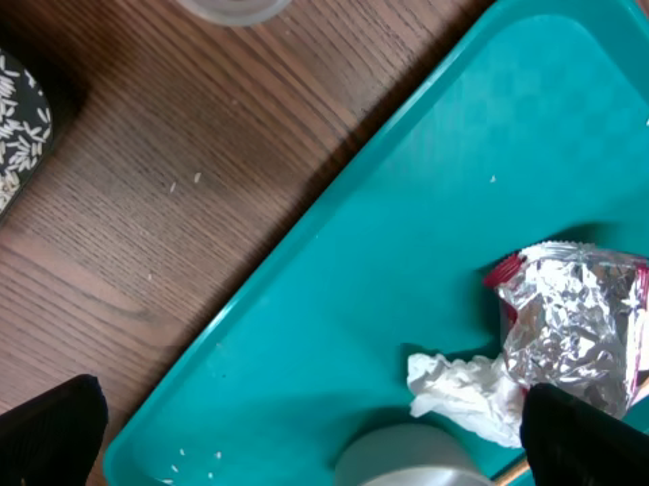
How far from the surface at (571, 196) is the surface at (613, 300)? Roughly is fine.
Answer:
about 6 centimeters
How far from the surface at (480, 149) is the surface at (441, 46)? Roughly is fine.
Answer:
about 5 centimeters
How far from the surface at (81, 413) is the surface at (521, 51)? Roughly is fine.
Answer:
about 22 centimeters
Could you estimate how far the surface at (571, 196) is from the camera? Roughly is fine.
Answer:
about 24 centimeters
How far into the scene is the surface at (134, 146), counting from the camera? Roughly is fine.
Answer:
about 21 centimeters
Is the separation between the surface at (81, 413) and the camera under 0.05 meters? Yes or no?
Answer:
no
